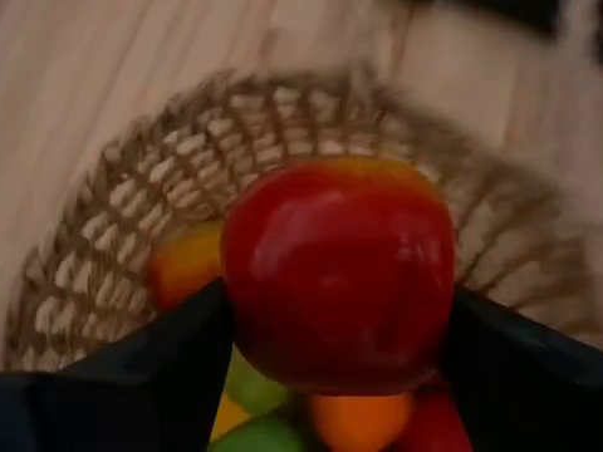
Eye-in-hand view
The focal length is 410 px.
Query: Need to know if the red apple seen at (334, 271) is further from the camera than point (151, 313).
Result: no
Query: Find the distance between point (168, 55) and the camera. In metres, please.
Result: 0.401 m
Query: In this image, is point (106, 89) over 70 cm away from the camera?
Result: no
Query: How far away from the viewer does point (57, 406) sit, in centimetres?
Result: 3.7 cm
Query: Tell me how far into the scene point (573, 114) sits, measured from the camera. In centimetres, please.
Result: 46.9 cm
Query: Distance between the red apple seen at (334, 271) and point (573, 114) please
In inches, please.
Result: 20.3 in
